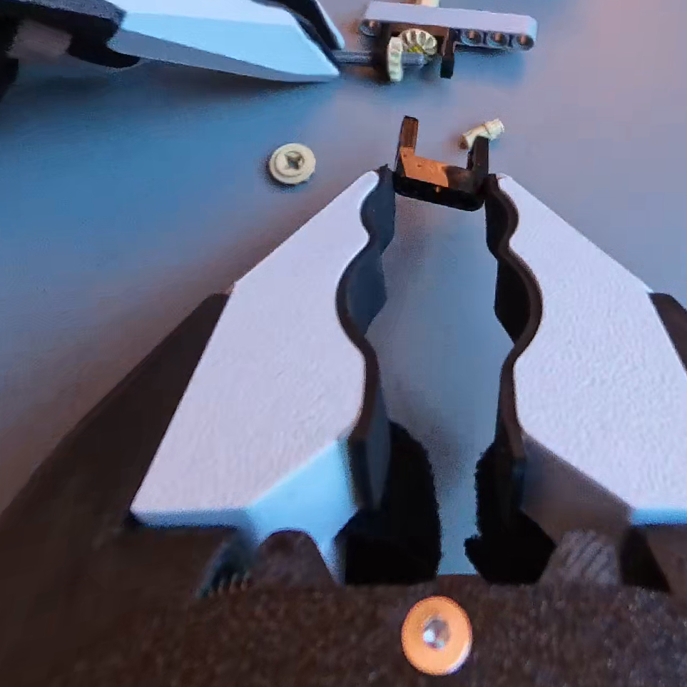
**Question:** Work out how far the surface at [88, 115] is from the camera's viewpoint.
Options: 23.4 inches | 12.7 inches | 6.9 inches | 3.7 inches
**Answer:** 6.9 inches

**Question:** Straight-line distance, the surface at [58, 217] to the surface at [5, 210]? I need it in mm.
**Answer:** 15 millimeters

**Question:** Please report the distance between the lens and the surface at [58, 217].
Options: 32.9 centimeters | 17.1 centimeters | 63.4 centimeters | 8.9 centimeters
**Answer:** 17.1 centimeters

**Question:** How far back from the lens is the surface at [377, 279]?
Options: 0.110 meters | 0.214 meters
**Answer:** 0.110 meters

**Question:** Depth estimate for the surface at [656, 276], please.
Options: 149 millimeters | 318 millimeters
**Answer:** 149 millimeters

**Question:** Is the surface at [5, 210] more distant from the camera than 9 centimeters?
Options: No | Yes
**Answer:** Yes

